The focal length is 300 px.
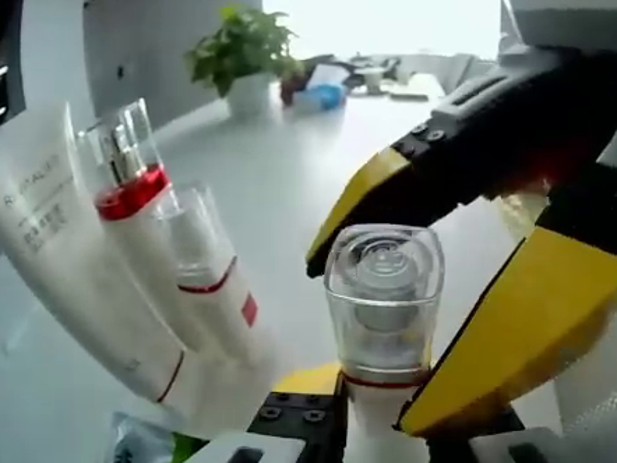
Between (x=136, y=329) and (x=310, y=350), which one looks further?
(x=310, y=350)

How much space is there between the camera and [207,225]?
0.13 m

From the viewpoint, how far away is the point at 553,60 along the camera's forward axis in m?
0.07

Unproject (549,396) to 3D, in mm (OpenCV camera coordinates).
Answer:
(137, 101, 111)

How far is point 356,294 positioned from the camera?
2.59 inches

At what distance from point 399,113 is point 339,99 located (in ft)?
0.66

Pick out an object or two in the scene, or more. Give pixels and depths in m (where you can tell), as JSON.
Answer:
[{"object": "red-collared pump bottle", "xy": [136, 211], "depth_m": 0.125}, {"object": "small bottle", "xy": [214, 281], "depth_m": 0.129}, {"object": "white tube", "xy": [60, 260]}]

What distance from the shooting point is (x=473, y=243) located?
0.24 meters

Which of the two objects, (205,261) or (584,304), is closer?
(584,304)

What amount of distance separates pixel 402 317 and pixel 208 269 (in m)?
0.09

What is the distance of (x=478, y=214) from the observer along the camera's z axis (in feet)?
0.90

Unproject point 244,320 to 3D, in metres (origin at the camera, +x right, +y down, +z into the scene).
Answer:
(-0.035, 0.045, 0.148)

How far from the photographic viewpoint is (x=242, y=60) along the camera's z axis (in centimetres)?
72.5

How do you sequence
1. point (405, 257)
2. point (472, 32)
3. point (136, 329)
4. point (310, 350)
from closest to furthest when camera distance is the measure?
point (405, 257)
point (136, 329)
point (310, 350)
point (472, 32)

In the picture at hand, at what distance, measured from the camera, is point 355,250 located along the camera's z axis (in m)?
0.07

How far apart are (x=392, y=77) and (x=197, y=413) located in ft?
4.32

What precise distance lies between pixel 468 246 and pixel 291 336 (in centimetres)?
17.1

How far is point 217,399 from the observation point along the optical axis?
6.40 inches
